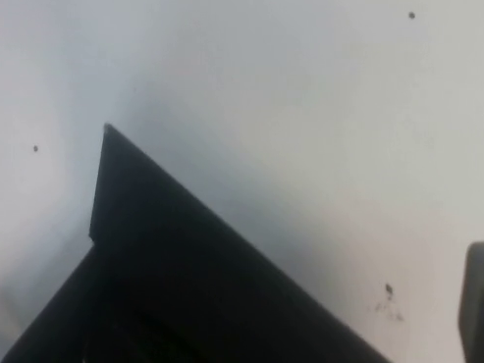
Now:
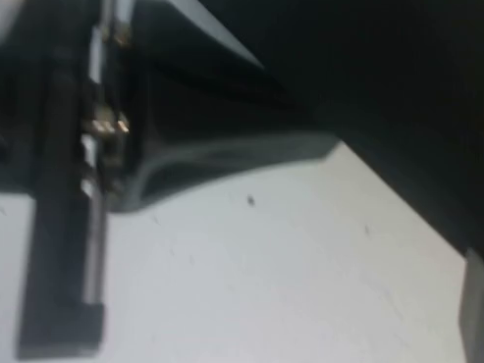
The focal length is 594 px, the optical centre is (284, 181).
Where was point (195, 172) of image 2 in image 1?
moved
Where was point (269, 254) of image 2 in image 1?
out of view
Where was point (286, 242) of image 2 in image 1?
out of view
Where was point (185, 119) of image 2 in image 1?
moved
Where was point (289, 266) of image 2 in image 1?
out of view
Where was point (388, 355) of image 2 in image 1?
out of view
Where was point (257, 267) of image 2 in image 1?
out of view
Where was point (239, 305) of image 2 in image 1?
out of view
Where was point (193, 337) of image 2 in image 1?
out of view
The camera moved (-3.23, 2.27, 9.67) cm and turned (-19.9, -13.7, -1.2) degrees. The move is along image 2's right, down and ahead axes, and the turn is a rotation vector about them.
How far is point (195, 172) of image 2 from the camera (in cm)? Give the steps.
Same point in image 1: it moved, so can't triangulate
Estimated depth ≈ 17.9 cm
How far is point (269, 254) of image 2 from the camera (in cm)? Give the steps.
Same point in image 1: out of view, so can't triangulate
Estimated depth ≈ 24.1 cm
